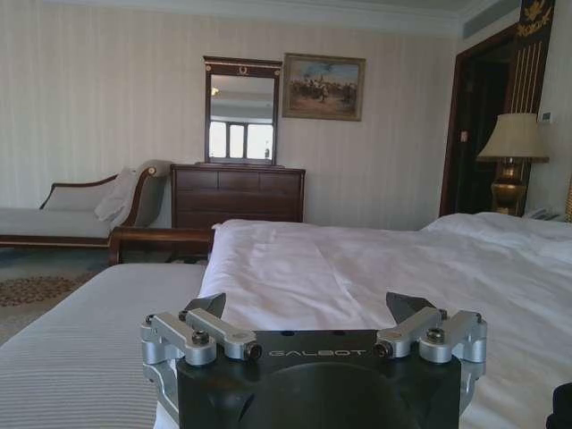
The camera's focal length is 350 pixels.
Prompt: I need to know which is nearer the camera, point <147, 162> or point <81, 168>.
Response: point <147, 162>

Prompt: Give the depth of point <362, 118> relative to the camera. [meters] Leave out the unit.
Response: 3.56

Prompt: Between point <383, 313> and point <12, 114>, how much farther out is the latter in meters? Leave out the unit.
Response: 2.55

Prompt: Please compute the straight-line distance between point <81, 168> and point <12, 114>. [meters] Leave out the unit.
Response: 0.75

Prompt: What's the z-distance of point <80, 46> from the camera in meters? Leave out the unit.
Response: 3.18

